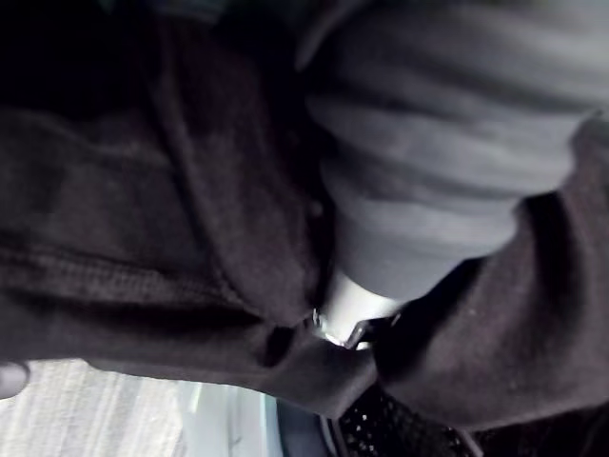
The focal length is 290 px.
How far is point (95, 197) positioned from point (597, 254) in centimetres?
14.0

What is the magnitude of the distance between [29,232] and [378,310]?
0.107 meters

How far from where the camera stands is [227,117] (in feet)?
0.274

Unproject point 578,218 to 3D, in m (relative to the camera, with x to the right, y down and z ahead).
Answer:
(0.064, -0.004, 0.069)

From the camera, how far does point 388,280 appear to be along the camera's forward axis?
0.233 ft

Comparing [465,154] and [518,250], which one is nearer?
[465,154]

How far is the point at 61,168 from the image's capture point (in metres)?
0.088

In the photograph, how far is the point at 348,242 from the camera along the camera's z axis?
7.0cm

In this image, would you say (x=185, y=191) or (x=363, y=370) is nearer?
(x=185, y=191)

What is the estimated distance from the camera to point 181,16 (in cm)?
7.9

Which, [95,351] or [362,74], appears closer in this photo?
[362,74]

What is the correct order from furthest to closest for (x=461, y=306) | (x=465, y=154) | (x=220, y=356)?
1. (x=220, y=356)
2. (x=461, y=306)
3. (x=465, y=154)

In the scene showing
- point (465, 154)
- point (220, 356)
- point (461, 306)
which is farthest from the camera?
point (220, 356)

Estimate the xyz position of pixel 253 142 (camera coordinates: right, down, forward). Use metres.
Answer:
(-0.018, -0.030, 0.091)

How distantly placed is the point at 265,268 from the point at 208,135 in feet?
0.137

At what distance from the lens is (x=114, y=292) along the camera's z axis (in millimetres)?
92

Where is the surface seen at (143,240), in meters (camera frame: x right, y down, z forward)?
(-0.054, 0.001, 0.092)

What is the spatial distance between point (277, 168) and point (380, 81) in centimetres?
4.1

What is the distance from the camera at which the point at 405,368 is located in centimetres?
8.0

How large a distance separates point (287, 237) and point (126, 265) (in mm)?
55

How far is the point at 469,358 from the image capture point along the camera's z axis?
0.078 metres

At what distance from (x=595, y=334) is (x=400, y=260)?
52mm

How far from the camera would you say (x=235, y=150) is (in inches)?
3.29
